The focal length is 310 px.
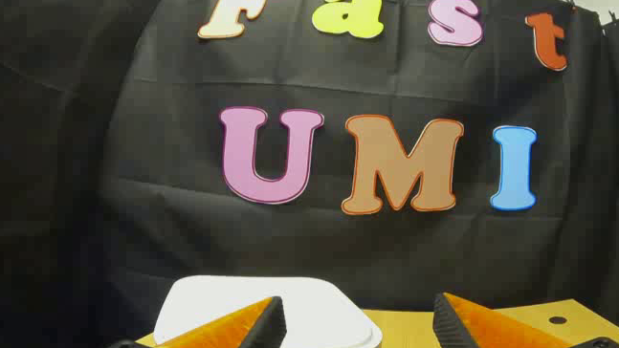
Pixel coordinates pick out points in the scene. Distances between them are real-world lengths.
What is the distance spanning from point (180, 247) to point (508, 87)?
112.4 centimetres

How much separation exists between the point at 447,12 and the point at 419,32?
5.36 inches

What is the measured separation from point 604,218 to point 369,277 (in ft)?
2.39

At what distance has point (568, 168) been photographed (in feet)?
2.05

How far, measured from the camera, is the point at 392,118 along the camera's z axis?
0.77 m

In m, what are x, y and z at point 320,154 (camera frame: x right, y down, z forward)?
(0.027, -0.058, 0.797)

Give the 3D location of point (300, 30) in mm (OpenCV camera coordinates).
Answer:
(-42, -482, 808)

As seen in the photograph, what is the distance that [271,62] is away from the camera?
81.9cm

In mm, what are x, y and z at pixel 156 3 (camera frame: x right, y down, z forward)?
(-620, -697, 861)

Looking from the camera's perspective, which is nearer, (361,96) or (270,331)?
(270,331)

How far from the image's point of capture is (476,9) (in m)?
0.72

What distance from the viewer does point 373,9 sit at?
2.570 ft

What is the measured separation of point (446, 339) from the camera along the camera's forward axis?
114 millimetres

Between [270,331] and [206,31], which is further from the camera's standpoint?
[206,31]

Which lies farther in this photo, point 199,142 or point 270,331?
point 199,142

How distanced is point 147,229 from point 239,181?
1.198 feet

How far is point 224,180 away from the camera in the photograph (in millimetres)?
841

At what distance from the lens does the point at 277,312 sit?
148 millimetres

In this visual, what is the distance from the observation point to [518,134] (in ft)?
2.31

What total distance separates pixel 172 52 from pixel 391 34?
2.327 feet

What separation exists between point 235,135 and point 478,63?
29.32 inches
